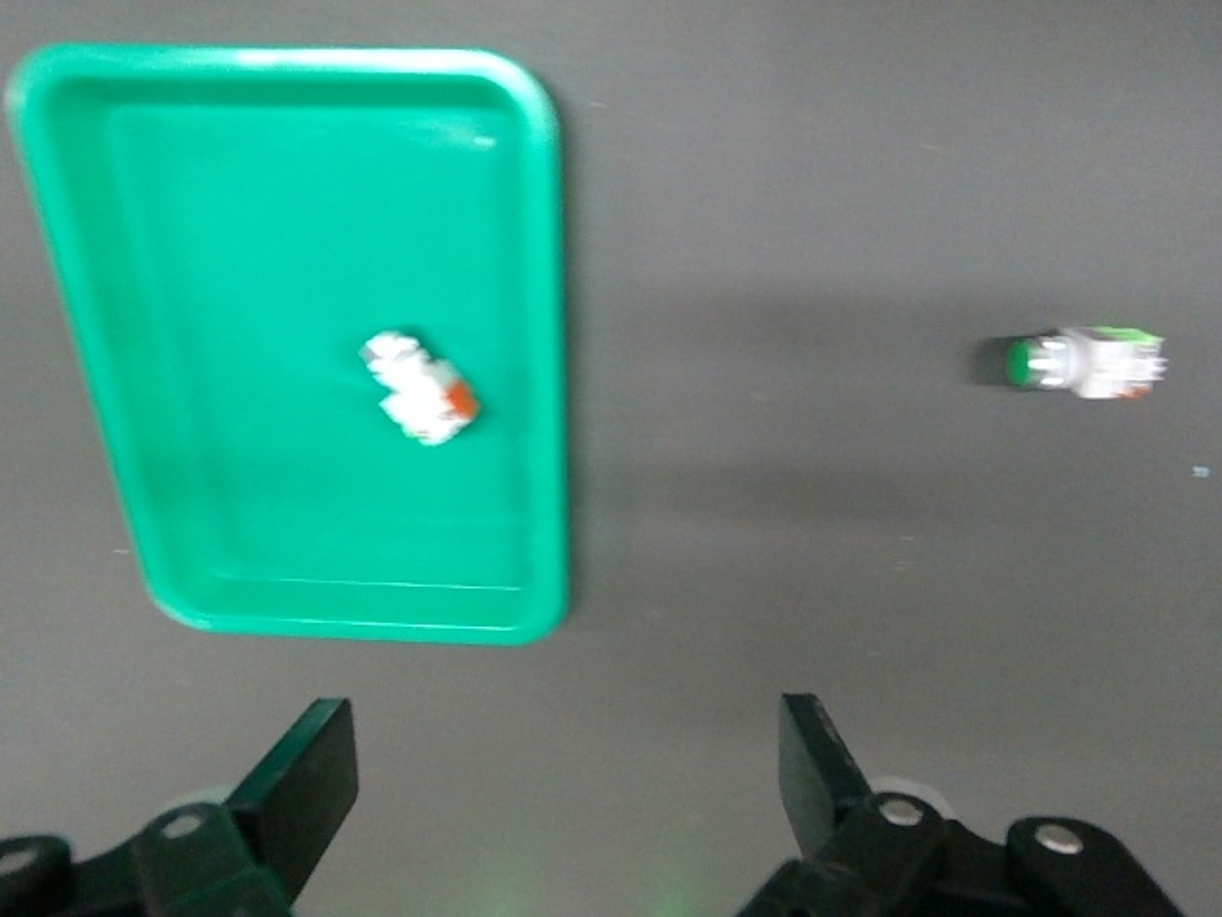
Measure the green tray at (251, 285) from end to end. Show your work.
Physical size: about 33.4 cm
Edges: (288, 50), (288, 635)
Apparent size = 635 - 50 = 585 px
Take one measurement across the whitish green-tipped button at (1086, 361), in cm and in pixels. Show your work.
Physical size: about 3.7 cm
Edges: (1086, 327), (1086, 398)
Apparent size = 398 - 327 = 71 px
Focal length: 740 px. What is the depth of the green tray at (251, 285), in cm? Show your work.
Depth = focal length * physical size / apparent size = 740 * 33.4 / 585 = 42.2 cm
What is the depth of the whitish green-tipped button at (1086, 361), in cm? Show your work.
Depth = focal length * physical size / apparent size = 740 * 3.7 / 71 = 38.6 cm
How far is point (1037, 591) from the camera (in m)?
0.47
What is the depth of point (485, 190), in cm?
38.7
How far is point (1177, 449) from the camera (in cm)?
42.6
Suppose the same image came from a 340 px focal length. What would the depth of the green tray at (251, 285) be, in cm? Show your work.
Depth = focal length * physical size / apparent size = 340 * 33.4 / 585 = 19.4 cm
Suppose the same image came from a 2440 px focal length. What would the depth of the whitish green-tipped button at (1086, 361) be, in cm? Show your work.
Depth = focal length * physical size / apparent size = 2440 * 3.7 / 71 = 127.2 cm
